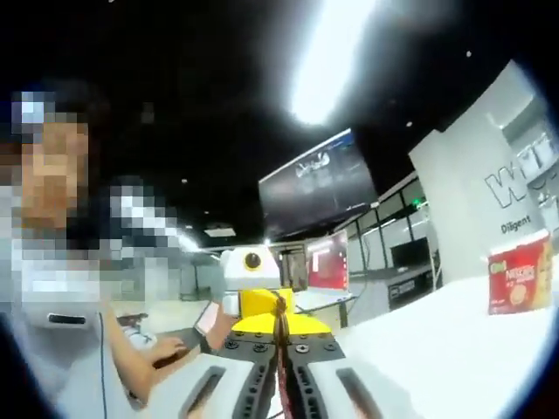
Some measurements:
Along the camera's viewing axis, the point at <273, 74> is 1351 millimetres out.
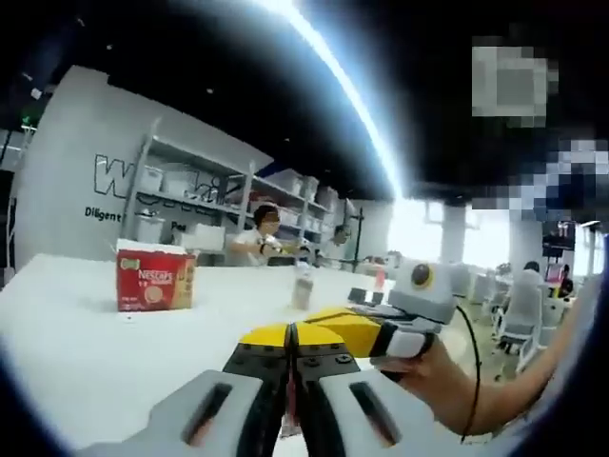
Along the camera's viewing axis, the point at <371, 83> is 1622 millimetres out.
